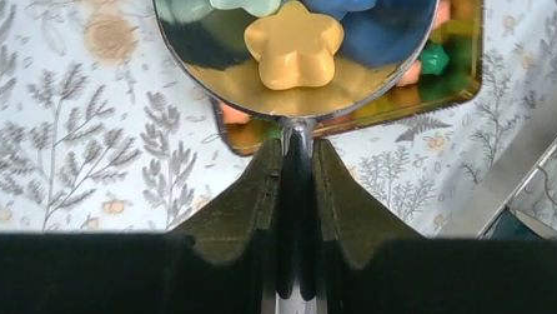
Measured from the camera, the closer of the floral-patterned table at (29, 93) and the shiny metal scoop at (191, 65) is the shiny metal scoop.
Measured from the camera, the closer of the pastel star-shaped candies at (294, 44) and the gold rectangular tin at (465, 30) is the pastel star-shaped candies.
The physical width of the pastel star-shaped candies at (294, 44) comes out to 2 centimetres.
